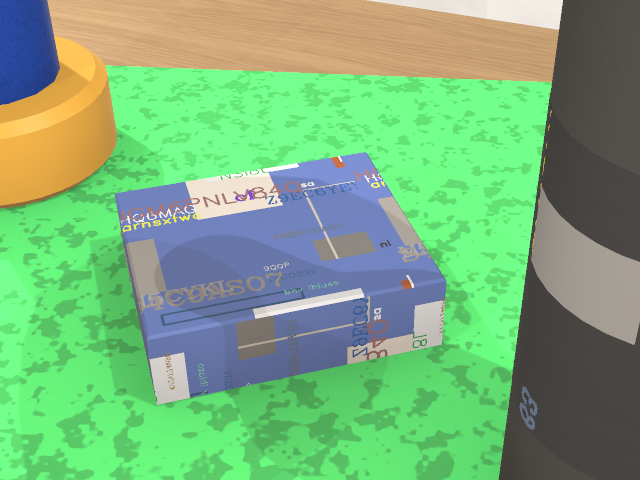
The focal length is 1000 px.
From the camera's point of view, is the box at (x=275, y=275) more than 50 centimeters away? No
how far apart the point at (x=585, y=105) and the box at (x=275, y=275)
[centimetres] Just about 13.6 centimeters.
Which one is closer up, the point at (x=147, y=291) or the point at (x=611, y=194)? The point at (x=611, y=194) is closest.
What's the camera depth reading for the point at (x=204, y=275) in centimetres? Depth: 29.3 centimeters.
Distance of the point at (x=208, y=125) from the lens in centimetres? The point at (x=208, y=125) sits about 41.6 centimeters away.
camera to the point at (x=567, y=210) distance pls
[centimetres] About 18.8 centimeters from the camera.
